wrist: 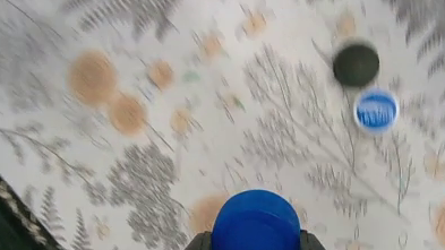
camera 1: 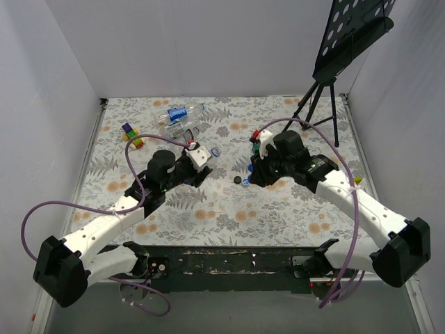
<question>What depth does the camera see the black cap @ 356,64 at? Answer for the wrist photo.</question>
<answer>28.4cm</answer>
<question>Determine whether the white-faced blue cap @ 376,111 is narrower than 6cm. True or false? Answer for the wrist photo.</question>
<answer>true</answer>
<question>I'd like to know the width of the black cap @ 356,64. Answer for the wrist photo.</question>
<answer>2.9cm</answer>
